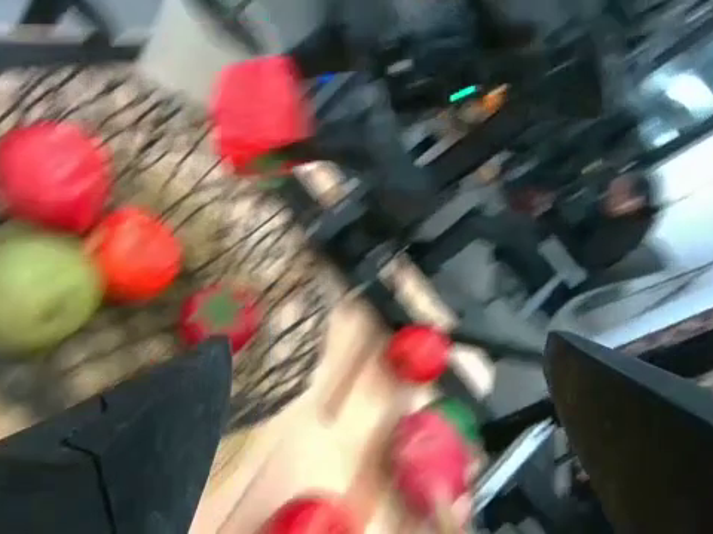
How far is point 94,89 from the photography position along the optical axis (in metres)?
0.390

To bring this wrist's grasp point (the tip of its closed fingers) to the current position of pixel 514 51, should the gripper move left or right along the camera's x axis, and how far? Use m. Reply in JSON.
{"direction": "right", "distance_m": 0.083}

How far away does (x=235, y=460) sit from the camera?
42.0 cm

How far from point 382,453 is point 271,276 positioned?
25.2cm

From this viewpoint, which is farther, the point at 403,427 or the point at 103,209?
the point at 403,427

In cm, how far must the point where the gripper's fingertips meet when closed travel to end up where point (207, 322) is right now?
31.5

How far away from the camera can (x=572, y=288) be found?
236.9 cm

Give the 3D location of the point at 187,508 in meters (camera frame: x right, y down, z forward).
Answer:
(-0.030, 0.043, 0.084)

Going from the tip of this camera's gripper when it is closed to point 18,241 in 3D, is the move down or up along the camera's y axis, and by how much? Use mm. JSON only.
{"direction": "up", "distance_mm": 37}

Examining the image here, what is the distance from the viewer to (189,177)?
1.584 ft

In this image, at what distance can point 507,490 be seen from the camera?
753 millimetres

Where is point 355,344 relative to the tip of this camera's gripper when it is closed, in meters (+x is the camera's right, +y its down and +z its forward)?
(-0.009, 0.084, 0.532)

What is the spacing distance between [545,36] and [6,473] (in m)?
0.280

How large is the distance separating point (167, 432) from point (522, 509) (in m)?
0.812

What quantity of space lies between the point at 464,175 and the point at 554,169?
225.7cm

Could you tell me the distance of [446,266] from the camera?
300.6cm

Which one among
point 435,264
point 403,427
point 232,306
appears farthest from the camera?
point 435,264

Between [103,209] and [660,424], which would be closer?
[660,424]

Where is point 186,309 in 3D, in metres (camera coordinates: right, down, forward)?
(-0.143, 0.036, 0.400)

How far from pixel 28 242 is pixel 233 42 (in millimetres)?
370

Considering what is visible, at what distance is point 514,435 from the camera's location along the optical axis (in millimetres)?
709

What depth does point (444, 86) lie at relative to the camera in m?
0.302

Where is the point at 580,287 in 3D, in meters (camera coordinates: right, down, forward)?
(1.080, 0.098, 2.345)

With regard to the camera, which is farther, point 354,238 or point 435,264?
point 435,264

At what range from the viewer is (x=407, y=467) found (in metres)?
0.517

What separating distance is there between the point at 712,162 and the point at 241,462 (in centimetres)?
429.4

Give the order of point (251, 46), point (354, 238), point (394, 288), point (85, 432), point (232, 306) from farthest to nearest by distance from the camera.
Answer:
point (394, 288), point (354, 238), point (251, 46), point (232, 306), point (85, 432)
